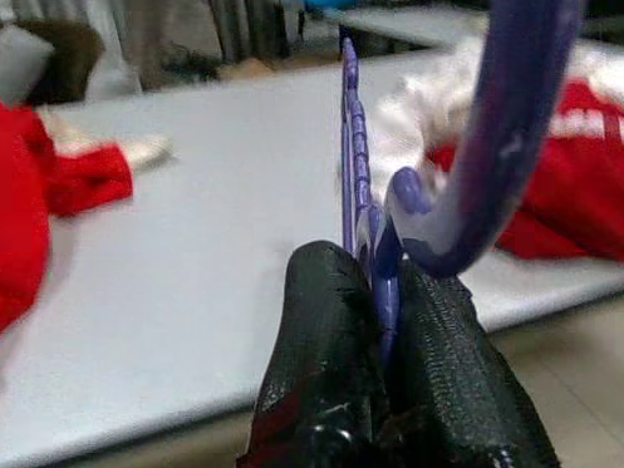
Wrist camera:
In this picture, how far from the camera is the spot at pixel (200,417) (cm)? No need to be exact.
26 cm or so.

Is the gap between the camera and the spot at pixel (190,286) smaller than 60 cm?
Yes

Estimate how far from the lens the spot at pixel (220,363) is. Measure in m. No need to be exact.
0.29 m, roughly.

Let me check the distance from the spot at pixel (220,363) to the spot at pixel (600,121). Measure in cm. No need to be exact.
Somewhere around 34 cm.

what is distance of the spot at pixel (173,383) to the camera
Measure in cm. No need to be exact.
About 28 cm.

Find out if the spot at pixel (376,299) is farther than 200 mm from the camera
No

